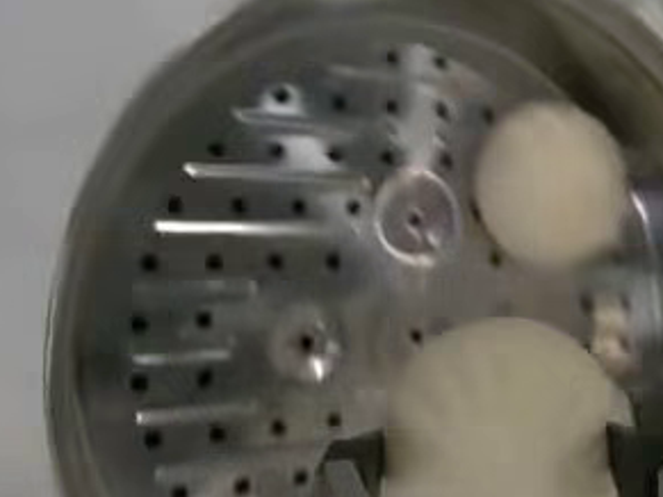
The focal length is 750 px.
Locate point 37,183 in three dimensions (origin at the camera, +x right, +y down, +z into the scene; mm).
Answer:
(-156, -35, 442)

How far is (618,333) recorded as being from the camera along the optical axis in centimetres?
36.9

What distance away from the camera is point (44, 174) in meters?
0.443

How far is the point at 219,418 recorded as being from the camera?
31.7cm

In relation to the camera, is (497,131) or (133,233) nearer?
(133,233)

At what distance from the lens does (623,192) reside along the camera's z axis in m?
0.346

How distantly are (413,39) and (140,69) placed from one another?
0.188m

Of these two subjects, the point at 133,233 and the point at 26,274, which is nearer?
the point at 133,233

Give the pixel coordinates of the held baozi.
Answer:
[500,402]

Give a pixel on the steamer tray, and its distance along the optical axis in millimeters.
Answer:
(244, 313), 321 millimeters

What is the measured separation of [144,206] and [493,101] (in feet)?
0.541

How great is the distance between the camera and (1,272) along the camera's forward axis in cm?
43.4

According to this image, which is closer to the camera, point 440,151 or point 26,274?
point 440,151

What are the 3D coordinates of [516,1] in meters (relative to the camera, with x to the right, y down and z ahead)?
(0.076, -0.102, 0.305)

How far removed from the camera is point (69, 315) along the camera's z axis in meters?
0.236

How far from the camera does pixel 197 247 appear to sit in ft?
1.040

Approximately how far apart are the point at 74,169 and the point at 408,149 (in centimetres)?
20.3

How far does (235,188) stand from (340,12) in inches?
3.41

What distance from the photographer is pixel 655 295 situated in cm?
36.7
